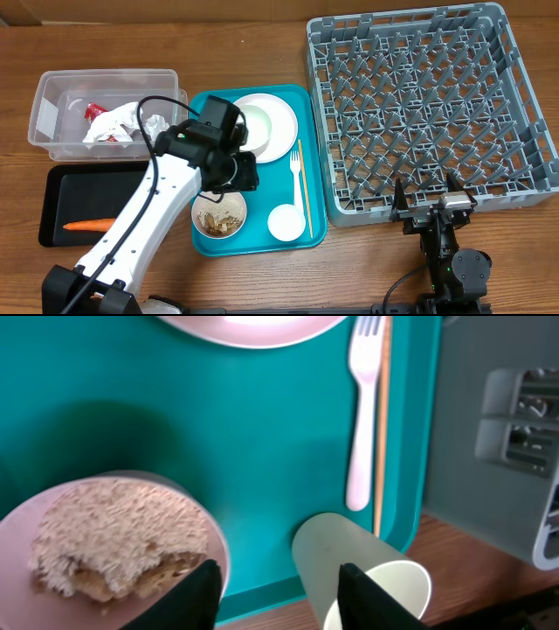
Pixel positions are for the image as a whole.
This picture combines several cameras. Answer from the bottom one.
**Question:** Nearer to the end effector: the teal tray @ x=176, y=403 or the fork @ x=360, y=420?
**Answer:** the teal tray

**Question:** How much left-right adjustment before the fingers are lined up with the cup @ x=384, y=579?
**Answer:** right 7.2 cm

**Question:** How big a vertical shift, in the gripper's frame, aims the gripper at the cup @ x=384, y=579?
**Answer:** down 7.7 cm

**Question:** How far in front of the tool tip does the cup @ x=384, y=579 sit along the gripper's pointing direction, ignoring sideways offset?
**Answer:** ~7.1 cm

